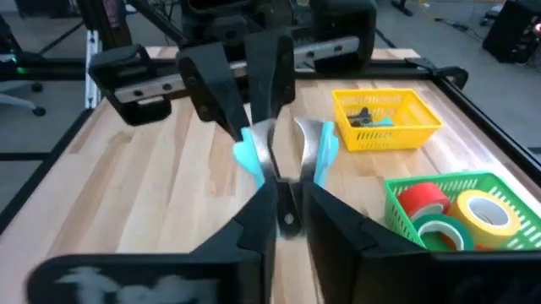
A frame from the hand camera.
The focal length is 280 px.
Operator: Seen through the front of a slide of this image, which side holds the green roll at (433,223), right or left?
Robot: right
Operator: If the image is split into two equal columns numbered 0 and 1 from the left, which holds the red roll at (423,199), column 0 or column 1?
Robot: column 1
